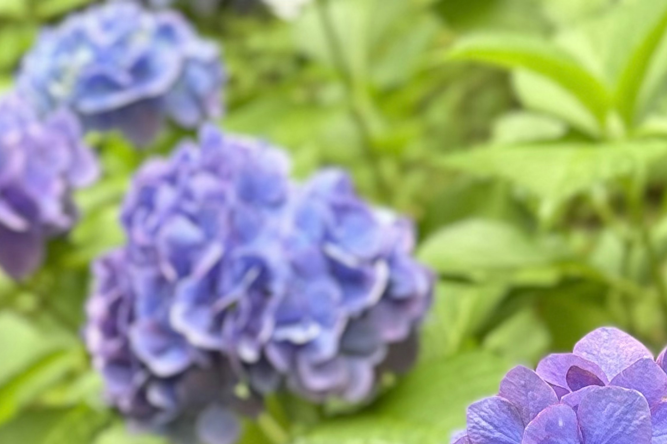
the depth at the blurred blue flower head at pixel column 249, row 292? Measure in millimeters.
868
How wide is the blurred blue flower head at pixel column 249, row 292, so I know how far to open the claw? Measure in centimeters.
16.5
